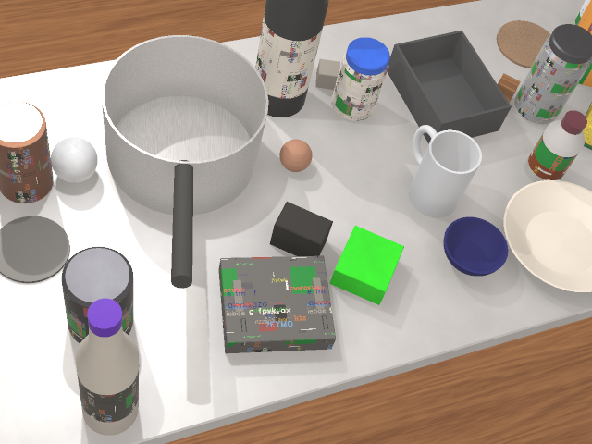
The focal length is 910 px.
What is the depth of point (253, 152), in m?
1.109
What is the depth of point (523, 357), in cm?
195.4
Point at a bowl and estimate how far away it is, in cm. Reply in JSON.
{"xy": [474, 246], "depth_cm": 117.3}
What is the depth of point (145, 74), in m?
1.175
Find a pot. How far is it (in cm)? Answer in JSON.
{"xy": [183, 121], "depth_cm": 121.2}
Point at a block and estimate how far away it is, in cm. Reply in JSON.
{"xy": [300, 231], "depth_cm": 109.2}
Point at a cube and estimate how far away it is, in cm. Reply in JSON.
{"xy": [327, 74], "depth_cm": 126.2}
